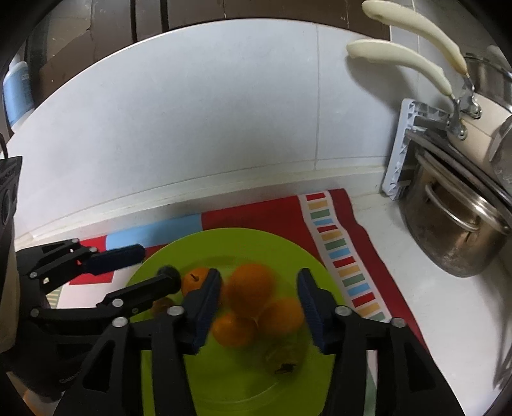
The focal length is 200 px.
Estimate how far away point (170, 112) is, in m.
0.175
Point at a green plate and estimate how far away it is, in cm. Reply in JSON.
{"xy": [230, 380], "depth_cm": 11.9}
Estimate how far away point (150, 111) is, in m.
0.167
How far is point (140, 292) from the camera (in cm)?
10.9
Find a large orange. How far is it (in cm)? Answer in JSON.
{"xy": [251, 285], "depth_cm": 15.2}
